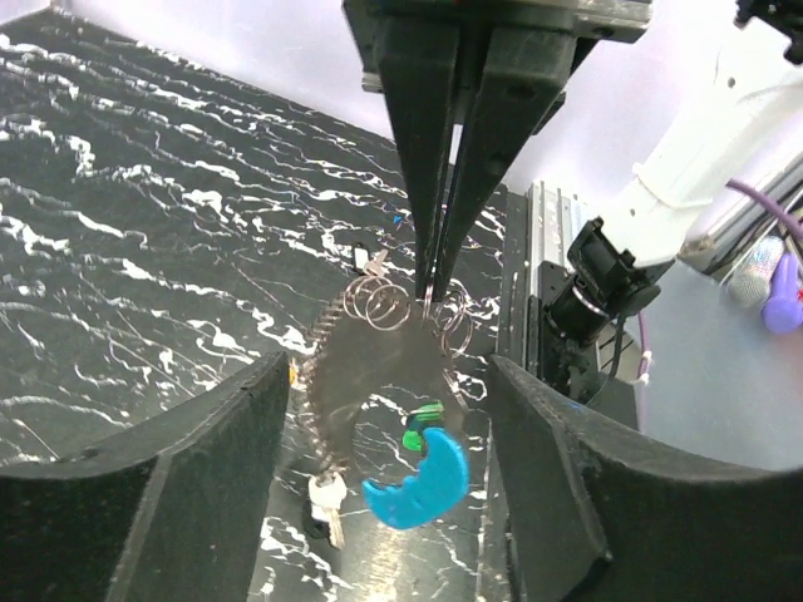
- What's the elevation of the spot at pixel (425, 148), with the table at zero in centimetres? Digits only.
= 29.4
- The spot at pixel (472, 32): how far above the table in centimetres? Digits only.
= 33.3
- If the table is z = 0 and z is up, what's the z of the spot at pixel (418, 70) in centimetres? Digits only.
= 32.2
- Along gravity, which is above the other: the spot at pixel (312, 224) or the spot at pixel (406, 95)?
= spot at pixel (406, 95)
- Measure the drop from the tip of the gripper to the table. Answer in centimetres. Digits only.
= 25.5
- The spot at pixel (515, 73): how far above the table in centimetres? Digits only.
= 33.1
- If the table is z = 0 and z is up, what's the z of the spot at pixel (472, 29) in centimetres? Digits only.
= 33.4
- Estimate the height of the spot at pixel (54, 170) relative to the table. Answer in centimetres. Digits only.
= 0.0
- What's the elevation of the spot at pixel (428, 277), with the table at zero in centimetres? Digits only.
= 23.6
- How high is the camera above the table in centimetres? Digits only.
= 37.5
